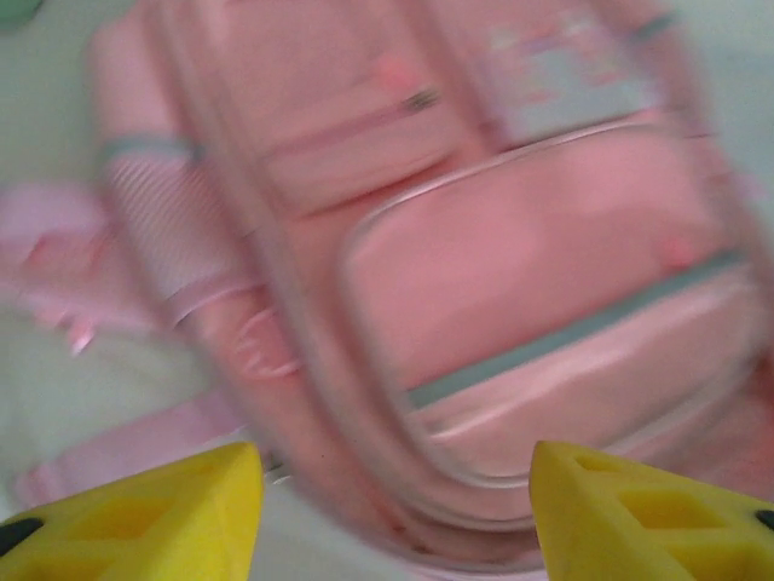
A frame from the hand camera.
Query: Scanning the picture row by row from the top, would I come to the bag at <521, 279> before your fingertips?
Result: Yes.
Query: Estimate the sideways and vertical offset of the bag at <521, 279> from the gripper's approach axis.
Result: Move the gripper 2.5 inches right and 1.0 inches down.
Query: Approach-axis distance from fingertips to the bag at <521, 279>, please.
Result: Approximately 5.9 inches.
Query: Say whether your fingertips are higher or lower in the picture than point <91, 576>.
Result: The fingertips are higher in the picture.
